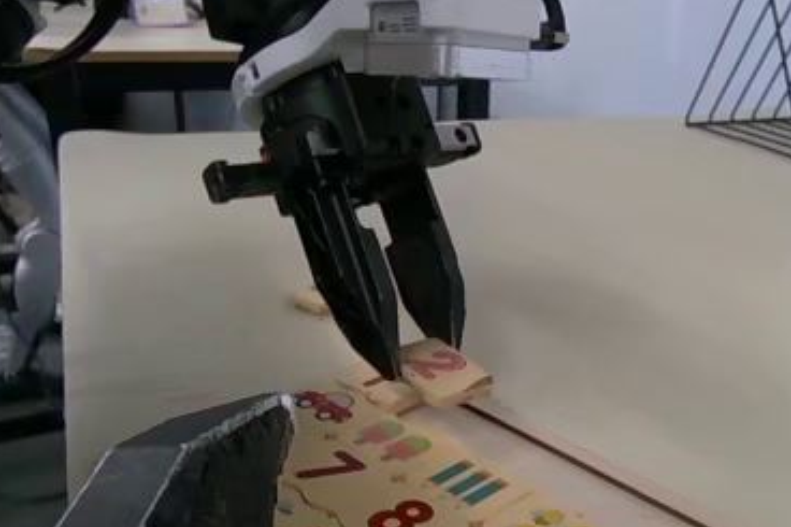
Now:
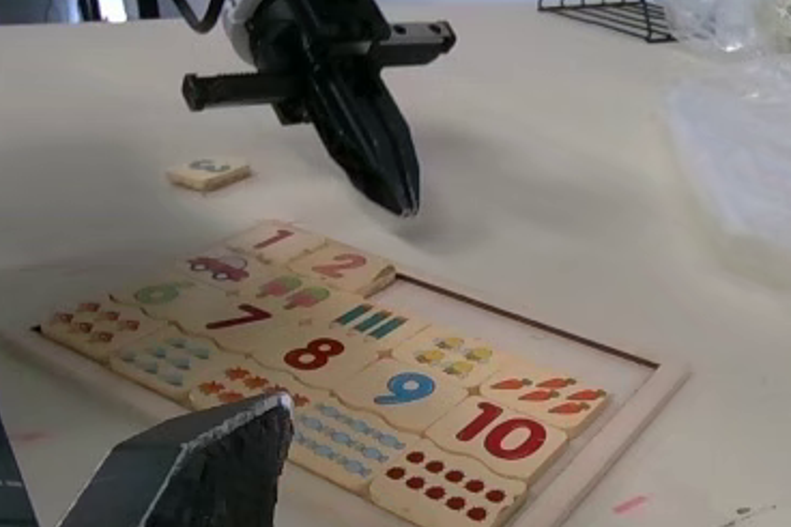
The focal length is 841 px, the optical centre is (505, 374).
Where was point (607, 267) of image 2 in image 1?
[731, 432]
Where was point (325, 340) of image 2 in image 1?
[415, 503]
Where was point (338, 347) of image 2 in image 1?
[427, 512]
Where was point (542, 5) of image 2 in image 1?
[690, 120]
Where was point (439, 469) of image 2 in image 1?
out of view
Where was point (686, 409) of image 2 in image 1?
out of view
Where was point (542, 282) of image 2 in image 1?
[657, 447]
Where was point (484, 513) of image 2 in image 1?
out of view
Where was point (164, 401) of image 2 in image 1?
out of view
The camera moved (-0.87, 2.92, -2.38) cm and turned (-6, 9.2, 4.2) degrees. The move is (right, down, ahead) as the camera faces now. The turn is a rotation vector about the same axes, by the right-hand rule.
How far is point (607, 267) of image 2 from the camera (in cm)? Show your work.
In image 1: (731, 432)
Lens distortion: small
With the camera's turn undone = (731, 432) rotated by (6, -9.2, -4.2) degrees = (591, 332)
Shift in y = 332 - 267 = 65 px
Pixels from centre = 332 - 374 = -42 px
Depth = (focal length * move down - pixels from centre * move ahead) / shift = (841 * 2.92 - (-42) * (-2.38)) / 65 = (2455.72 - 99.96) / 65 = 2355.76 / 65 = 36.2 cm
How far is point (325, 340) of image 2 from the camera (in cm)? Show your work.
In image 1: (415, 503)
Lens distortion: small
With the camera's turn undone = (415, 503) rotated by (6, -9.2, -4.2) degrees = (283, 428)
Shift in y = 428 - 340 = 88 px
Pixels from centre = 428 - 374 = 54 px
Depth = (focal length * move down - pixels from centre * move ahead) / shift = (841 * 2.92 - 54 * (-2.38)) / 88 = (2455.72 - (-128.52)) / 88 = 2584.24 / 88 = 29.4 cm
